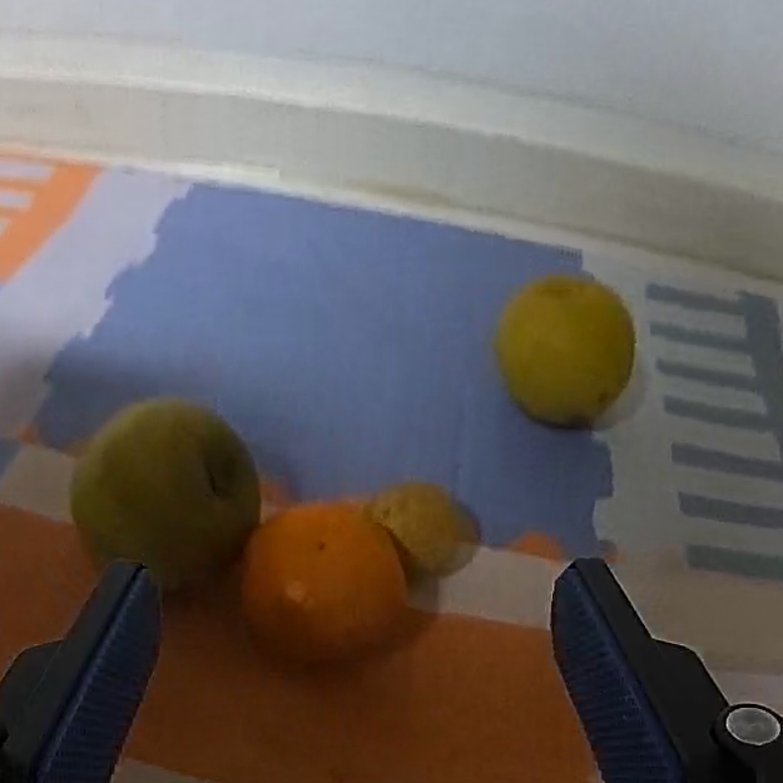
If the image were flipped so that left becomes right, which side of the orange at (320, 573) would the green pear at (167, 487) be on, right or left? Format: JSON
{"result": "right"}
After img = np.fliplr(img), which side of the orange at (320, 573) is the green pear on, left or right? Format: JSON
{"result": "right"}
